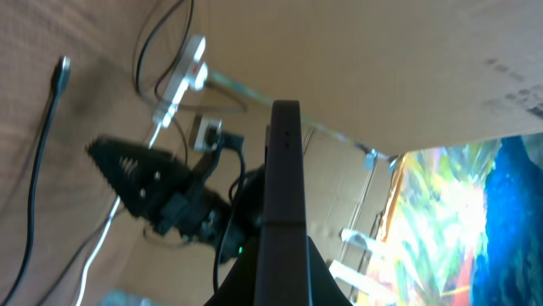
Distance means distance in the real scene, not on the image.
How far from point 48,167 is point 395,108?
73.1 cm

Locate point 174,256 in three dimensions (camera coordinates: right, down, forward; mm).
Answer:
(-346, 363, 971)

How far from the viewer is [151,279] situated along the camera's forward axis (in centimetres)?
95.1

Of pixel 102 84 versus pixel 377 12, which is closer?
pixel 102 84

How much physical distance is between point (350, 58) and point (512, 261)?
4.358 feet

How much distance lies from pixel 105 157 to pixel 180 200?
0.257 ft

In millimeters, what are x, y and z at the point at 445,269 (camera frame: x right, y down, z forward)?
(753, 507, 1190)

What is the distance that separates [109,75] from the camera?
1.078ft

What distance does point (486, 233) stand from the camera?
1246mm

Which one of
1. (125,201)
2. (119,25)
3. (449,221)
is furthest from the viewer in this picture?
(449,221)

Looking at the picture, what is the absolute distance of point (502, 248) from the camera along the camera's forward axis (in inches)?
49.21

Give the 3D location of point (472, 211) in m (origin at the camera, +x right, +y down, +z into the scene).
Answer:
(0.912, 0.263, 1.244)

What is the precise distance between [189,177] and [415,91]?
1.819 ft

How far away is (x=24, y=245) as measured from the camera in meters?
0.304

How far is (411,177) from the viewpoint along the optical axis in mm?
1195

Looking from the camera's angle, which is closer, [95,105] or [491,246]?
[95,105]

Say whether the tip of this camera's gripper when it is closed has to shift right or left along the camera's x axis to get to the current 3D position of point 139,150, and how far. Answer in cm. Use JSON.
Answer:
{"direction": "left", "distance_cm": 12.7}

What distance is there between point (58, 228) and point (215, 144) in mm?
254

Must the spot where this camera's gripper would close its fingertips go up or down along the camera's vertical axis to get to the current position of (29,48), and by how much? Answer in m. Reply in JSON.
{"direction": "up", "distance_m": 0.112}

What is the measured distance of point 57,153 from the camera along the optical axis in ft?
0.956

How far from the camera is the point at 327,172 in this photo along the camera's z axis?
3.642 feet

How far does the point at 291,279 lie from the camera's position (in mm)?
65

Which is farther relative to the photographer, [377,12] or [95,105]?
[377,12]

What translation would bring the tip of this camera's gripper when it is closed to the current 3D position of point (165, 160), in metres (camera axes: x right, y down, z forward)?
(-0.105, -0.027, 0.178)

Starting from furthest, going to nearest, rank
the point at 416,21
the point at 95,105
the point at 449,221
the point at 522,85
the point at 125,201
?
the point at 449,221 → the point at 522,85 → the point at 416,21 → the point at 95,105 → the point at 125,201

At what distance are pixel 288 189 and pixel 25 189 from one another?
0.304 metres

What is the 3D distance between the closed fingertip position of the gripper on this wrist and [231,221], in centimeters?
23.3
